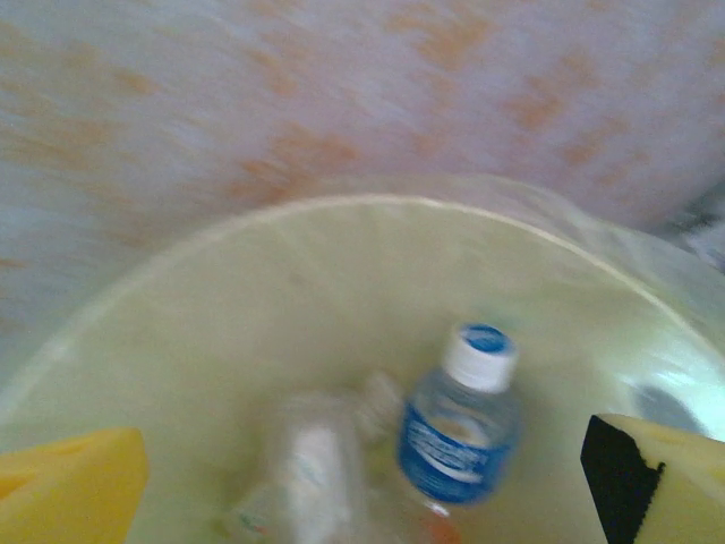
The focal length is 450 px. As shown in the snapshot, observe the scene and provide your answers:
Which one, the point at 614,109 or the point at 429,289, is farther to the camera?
the point at 614,109

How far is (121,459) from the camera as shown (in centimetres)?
8.7

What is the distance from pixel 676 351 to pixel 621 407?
0.139 ft

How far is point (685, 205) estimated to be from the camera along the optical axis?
1.907ft

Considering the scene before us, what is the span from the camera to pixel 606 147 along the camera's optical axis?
31.9 cm

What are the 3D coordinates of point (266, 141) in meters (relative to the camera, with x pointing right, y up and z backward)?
(-0.035, 0.052, -0.174)

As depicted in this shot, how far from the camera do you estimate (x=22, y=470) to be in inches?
2.84

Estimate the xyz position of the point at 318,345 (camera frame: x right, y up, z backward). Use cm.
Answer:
(-2.1, -3.9, -24.1)

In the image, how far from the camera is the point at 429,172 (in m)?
0.246

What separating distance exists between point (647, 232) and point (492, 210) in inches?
20.69

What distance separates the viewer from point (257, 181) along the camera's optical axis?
0.192 metres

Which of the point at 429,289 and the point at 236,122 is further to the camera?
the point at 429,289

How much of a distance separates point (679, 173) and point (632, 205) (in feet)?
0.167

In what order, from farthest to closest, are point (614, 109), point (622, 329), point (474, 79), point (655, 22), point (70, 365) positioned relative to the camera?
point (614, 109), point (655, 22), point (474, 79), point (622, 329), point (70, 365)

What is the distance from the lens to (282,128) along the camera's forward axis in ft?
0.563

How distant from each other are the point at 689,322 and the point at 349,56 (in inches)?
5.82

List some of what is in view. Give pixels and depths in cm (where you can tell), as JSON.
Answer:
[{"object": "large round pale bin", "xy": [341, 209], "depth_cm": 16.7}, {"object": "clear blue-labelled plastic bottle", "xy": [459, 435]}]

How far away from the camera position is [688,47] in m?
0.250
